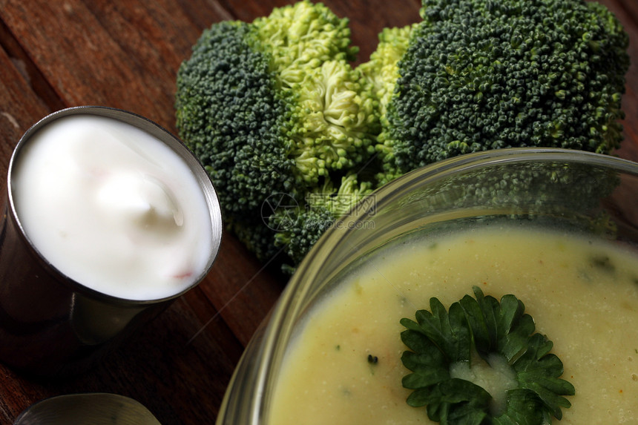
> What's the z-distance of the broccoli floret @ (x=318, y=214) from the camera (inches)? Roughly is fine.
Approximately 10 in
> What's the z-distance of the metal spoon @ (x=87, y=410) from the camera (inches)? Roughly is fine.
Approximately 9 in
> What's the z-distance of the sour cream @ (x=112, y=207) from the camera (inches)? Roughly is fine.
Approximately 8 in
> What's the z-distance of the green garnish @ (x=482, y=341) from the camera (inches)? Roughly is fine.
Approximately 8 in
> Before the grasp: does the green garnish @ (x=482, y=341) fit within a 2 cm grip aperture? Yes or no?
No
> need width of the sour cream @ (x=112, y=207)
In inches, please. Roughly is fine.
Approximately 2 in
